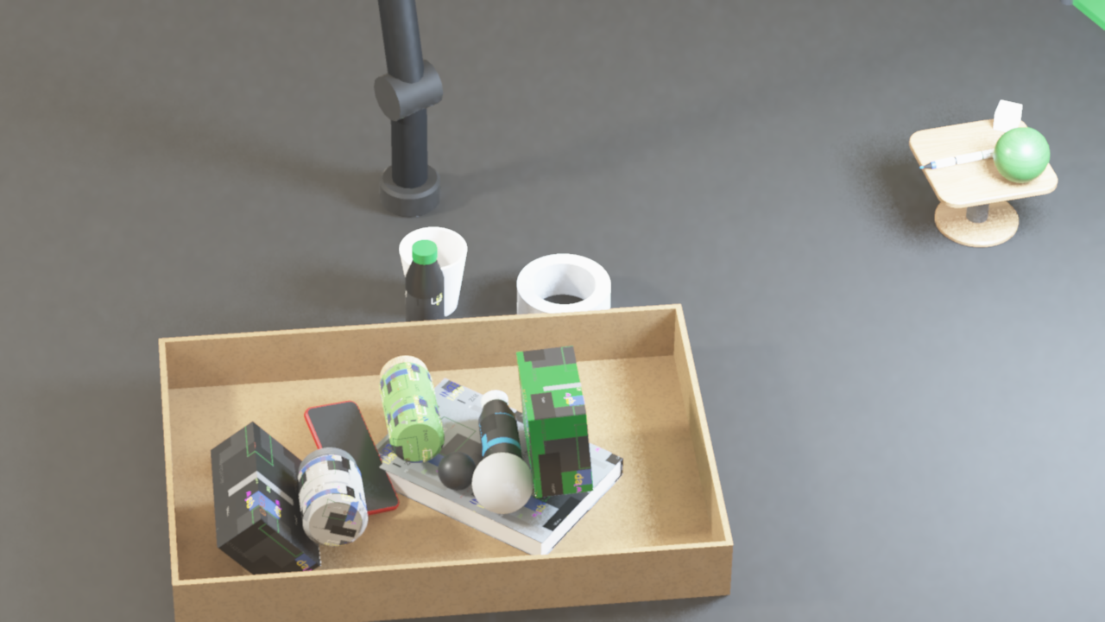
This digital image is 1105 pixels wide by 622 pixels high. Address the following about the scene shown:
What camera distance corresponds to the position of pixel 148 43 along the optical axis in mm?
4849

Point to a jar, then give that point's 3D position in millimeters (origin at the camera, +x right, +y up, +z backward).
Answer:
(331, 498), at (-236, -200, -4038)

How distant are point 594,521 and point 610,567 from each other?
136 millimetres

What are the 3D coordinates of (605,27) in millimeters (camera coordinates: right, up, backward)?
(69, 367, -4888)

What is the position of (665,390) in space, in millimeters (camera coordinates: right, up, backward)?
(130, -91, -4349)

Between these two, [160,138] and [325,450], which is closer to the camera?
[325,450]

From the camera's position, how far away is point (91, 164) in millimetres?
4658

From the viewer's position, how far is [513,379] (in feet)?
14.303

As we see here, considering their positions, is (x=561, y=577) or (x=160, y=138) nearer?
(x=561, y=577)

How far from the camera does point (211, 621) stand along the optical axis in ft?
13.245

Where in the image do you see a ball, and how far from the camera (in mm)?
(502, 483), 4106 mm

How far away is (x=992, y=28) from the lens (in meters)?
4.895

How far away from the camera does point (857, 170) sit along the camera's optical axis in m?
4.667

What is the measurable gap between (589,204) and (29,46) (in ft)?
2.558

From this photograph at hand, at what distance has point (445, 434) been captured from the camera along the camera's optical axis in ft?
13.937

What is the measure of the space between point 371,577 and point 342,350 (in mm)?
394

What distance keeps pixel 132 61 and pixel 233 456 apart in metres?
0.872

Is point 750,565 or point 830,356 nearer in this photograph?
point 750,565

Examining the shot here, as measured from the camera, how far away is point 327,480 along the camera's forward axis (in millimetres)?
4060
